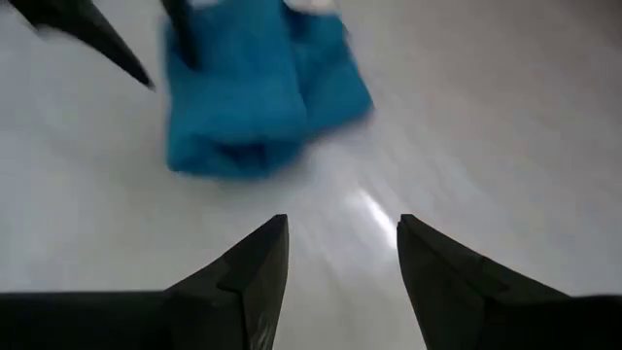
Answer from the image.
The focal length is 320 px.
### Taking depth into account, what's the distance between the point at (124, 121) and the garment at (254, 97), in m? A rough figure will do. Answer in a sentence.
The distance of the point at (124, 121) from the garment at (254, 97) is about 0.15 m.

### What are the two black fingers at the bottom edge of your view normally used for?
They are normally used for gripping and picking things up.

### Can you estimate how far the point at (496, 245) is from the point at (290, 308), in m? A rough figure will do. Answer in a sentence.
A straight line from the point at (290, 308) to the point at (496, 245) would be 0.15 m long.

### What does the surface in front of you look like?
It is a pale, smooth surface with a slightly shiny finish that reflects some light.

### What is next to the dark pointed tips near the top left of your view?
A piece of folded blue fabric is next to the dark pointed tips.

